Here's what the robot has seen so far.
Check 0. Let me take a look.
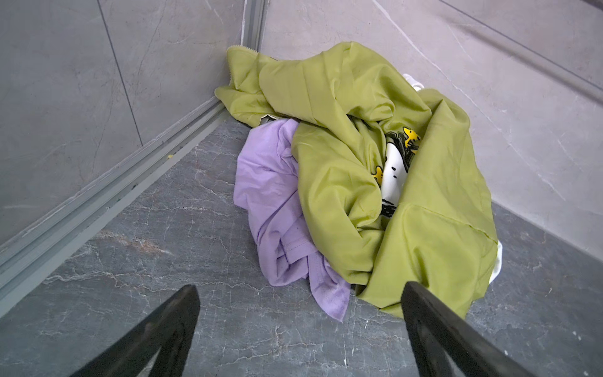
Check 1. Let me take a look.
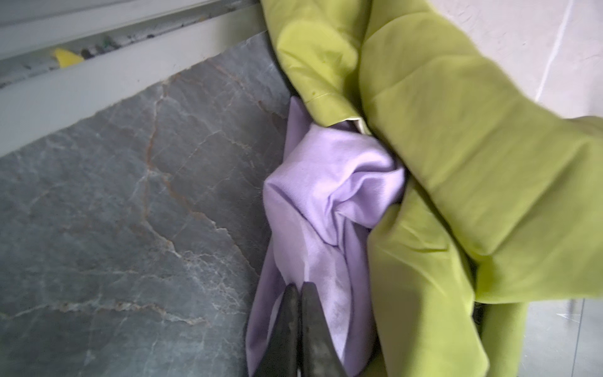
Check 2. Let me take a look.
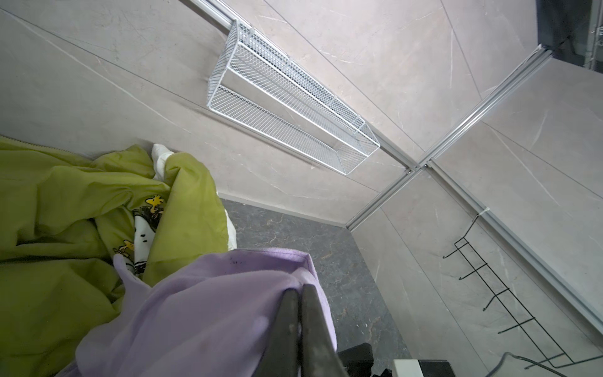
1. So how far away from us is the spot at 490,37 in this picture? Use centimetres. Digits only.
62.1
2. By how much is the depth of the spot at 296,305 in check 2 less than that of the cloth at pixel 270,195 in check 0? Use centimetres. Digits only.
17.2
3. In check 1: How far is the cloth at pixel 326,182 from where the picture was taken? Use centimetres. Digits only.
12.3
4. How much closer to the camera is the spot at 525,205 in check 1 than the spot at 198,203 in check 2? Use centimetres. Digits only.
35.3
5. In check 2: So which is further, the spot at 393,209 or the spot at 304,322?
spot at 393,209
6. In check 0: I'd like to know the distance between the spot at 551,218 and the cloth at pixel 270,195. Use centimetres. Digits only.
65.4
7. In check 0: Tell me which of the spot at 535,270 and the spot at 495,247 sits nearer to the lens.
spot at 495,247
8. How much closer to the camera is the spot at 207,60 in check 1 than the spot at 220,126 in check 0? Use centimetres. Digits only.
21.0
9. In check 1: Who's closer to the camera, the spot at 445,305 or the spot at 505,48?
spot at 445,305
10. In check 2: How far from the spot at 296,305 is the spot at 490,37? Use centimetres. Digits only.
89.4
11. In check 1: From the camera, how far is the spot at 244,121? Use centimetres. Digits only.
13.9
